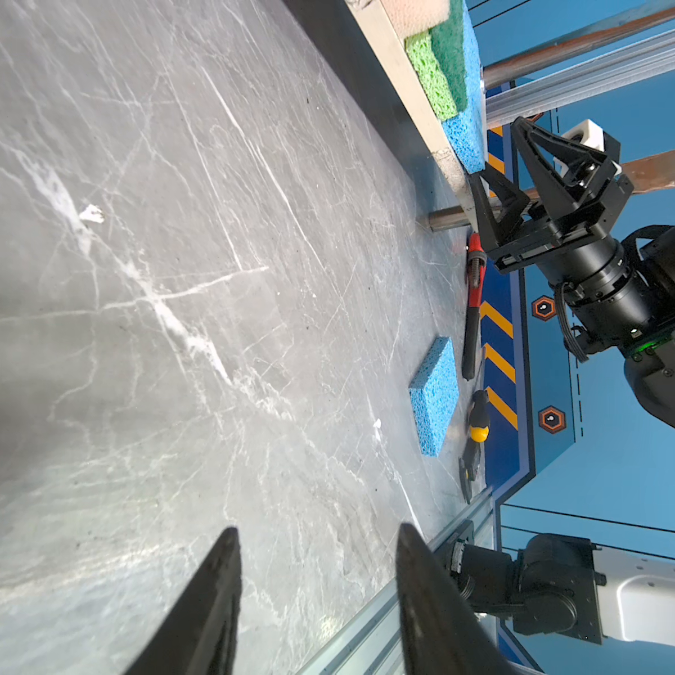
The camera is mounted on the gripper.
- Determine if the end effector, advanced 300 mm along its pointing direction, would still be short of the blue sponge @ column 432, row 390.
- Nope.
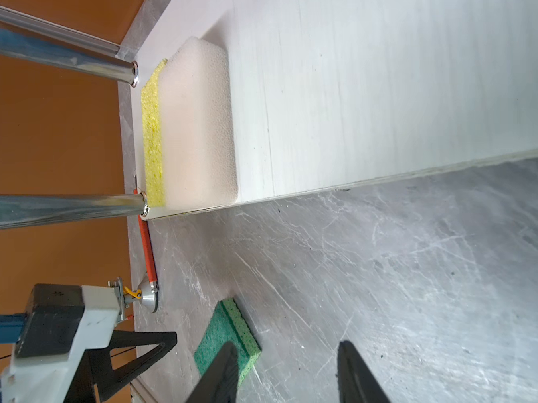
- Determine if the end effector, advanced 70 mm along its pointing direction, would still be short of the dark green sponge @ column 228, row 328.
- Yep.
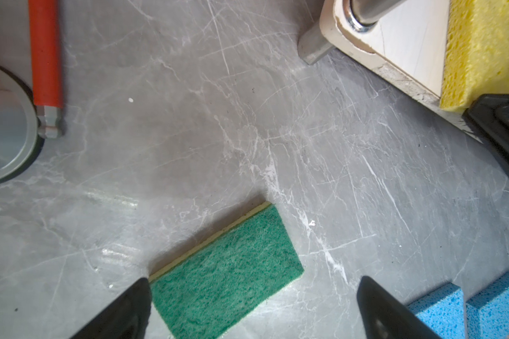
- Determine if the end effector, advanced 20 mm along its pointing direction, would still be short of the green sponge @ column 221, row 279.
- Yep.
